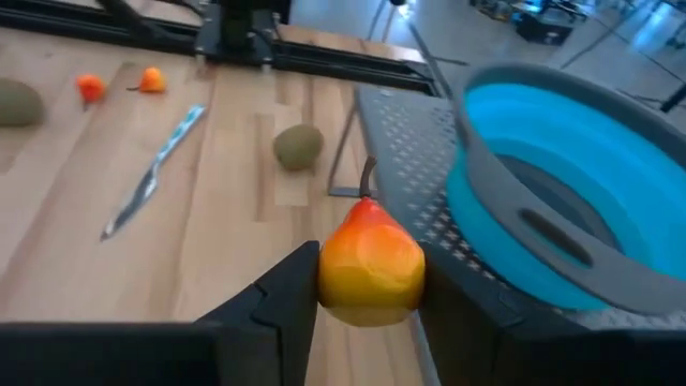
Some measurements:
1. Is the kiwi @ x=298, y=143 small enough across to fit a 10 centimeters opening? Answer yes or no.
Yes
